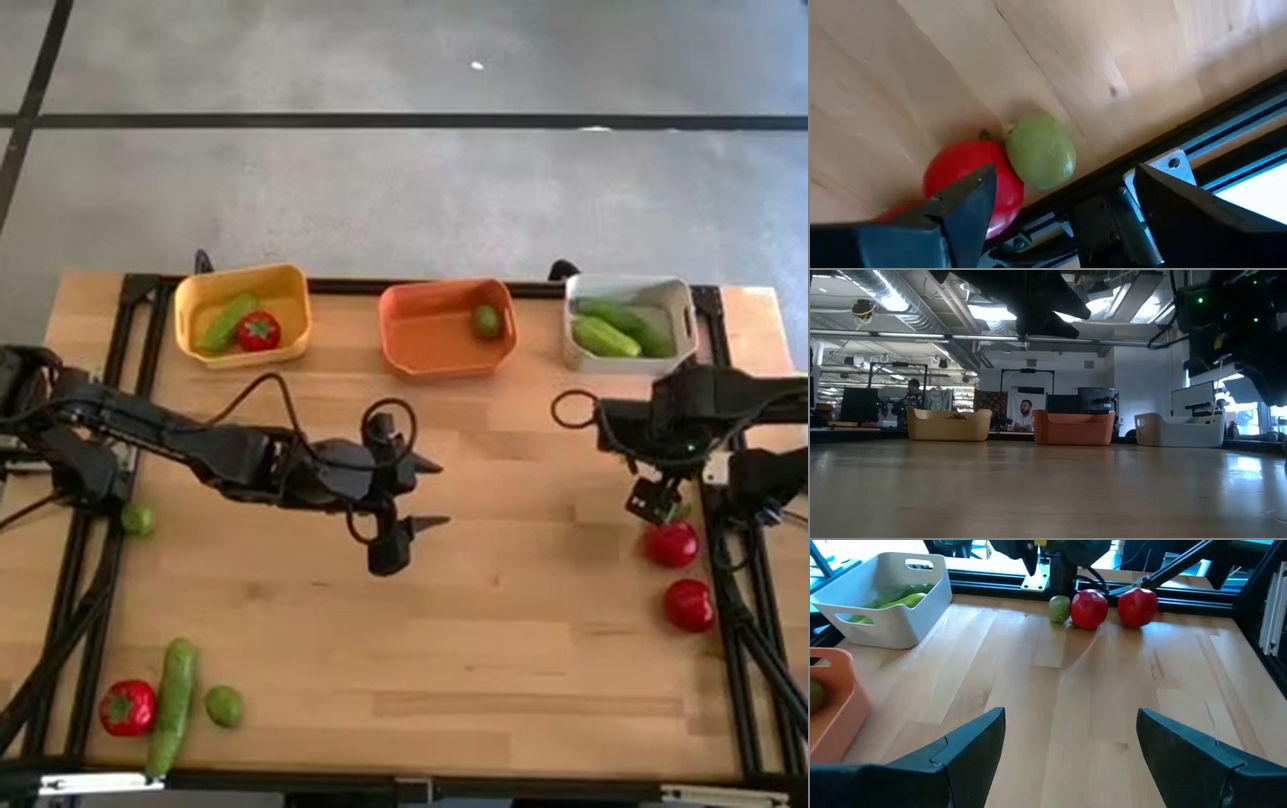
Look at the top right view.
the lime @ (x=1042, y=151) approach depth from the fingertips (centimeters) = 4
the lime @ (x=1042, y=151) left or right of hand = left
